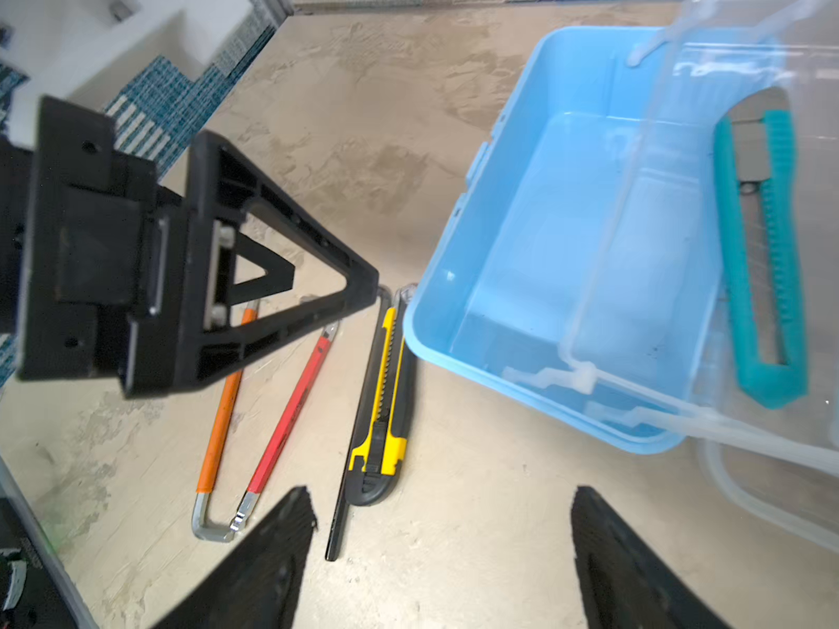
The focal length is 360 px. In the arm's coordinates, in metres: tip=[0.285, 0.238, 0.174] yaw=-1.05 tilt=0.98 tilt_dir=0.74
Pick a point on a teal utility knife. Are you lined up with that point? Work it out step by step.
Teal utility knife: pixel (756, 138)
Where the gripper would land if lowered straight down: (512, 508)
Error right in the picture ≈ 0.150 m
Error up in the picture ≈ 0.155 m
Picture right, in the arm's axes = (cos(yaw), sin(yaw)) = (cos(-1.05), sin(-1.05)) = (0.498, -0.867)
Picture up, in the arm's axes = (-sin(yaw), cos(yaw)) = (0.867, 0.498)
Move = error right × picture right + error up × picture up = 0.150 × (0.498, -0.867) + 0.155 × (0.867, 0.498) = (0.209, -0.053) m
New position = tip + move = (0.285, 0.238) + (0.209, -0.053) = (0.494, 0.185) m
Distance to move = √(0.209² + (-0.053)²) = 0.216 m
Lined up (within 0.02 m)? 0.216 ≥ 0.02, so no
